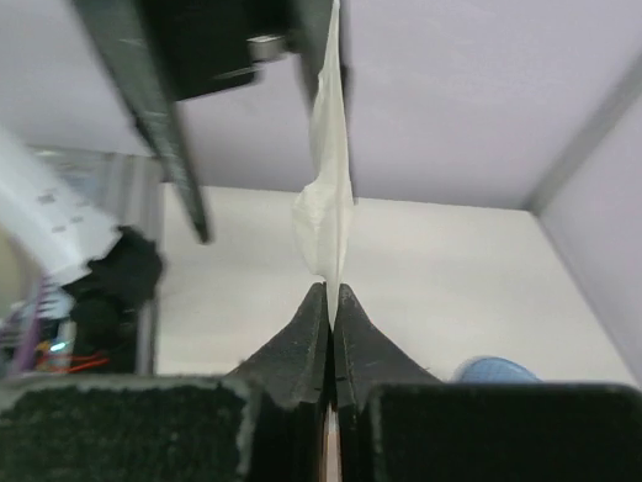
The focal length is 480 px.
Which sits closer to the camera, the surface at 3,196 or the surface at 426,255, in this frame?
surface at 3,196
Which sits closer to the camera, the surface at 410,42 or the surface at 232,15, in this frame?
surface at 232,15
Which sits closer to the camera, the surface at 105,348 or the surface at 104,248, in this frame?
surface at 104,248
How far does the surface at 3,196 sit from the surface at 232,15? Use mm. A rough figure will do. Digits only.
307
